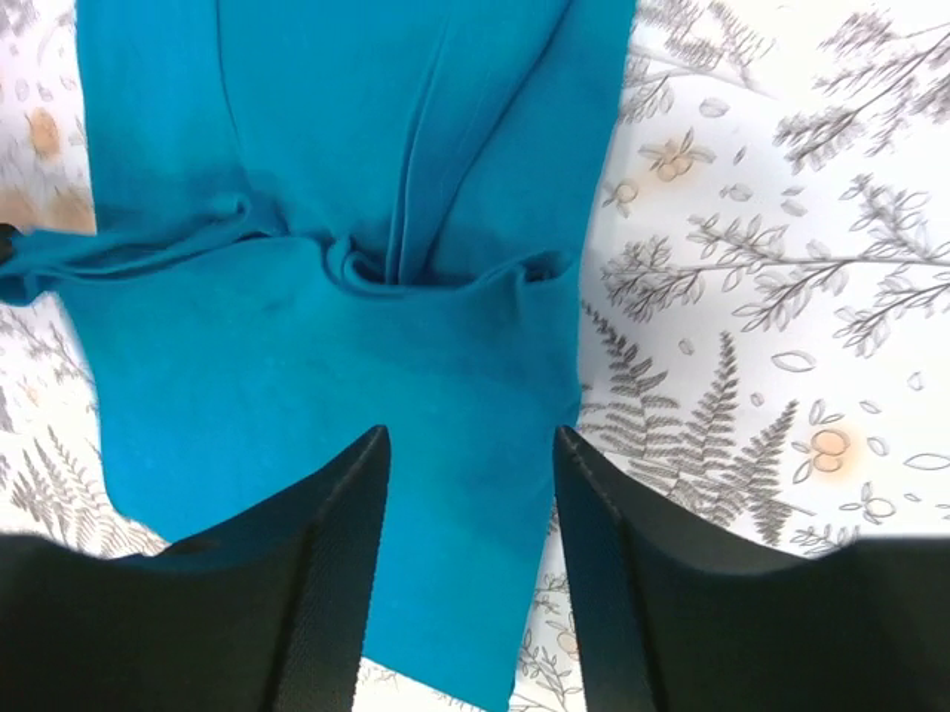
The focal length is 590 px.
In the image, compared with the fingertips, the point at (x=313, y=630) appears lower.
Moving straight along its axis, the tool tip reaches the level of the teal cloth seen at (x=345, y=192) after 0.09 m.
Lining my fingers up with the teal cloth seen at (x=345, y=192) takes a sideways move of 0.04 m left.
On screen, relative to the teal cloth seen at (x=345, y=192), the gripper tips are lower.
